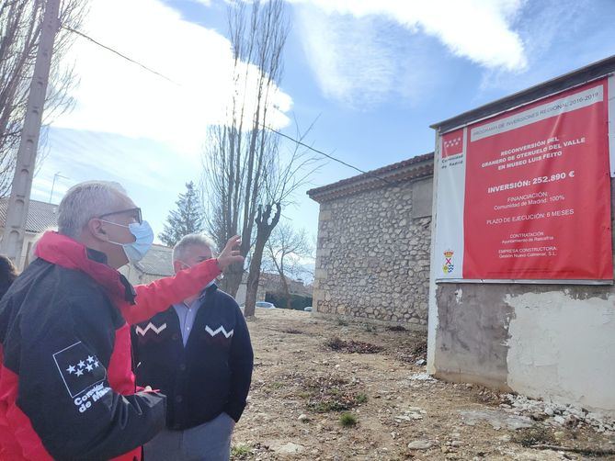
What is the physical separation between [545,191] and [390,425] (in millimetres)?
3087

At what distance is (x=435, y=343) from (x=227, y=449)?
163 inches

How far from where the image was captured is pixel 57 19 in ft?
16.9

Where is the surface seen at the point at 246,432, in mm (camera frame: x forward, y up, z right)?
(4008, -1955, -588)

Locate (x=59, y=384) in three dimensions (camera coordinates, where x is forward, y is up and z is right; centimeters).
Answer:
(114, -42, -68)

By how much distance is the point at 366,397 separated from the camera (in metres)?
4.77

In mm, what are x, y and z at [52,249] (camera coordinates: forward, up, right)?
(1378, -63, -848)

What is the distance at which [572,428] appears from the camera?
387 cm

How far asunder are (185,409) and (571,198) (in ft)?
14.4

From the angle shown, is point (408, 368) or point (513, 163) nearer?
point (513, 163)

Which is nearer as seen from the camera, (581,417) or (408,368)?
(581,417)

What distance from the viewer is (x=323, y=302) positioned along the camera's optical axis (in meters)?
13.0

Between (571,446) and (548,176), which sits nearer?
(571,446)

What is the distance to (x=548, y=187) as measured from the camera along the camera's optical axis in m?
4.68

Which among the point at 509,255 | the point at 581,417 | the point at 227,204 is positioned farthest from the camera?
the point at 227,204

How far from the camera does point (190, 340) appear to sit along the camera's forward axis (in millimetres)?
2260

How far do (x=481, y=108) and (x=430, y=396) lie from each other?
12.4 feet

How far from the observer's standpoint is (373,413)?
4.34m

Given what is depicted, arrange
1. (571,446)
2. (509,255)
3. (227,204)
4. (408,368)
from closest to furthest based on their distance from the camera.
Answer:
(571,446), (509,255), (408,368), (227,204)

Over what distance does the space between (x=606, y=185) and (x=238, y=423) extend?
4.47 metres

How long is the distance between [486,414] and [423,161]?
7063mm

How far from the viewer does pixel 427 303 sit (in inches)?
389

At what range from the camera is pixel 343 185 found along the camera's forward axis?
41.4 ft
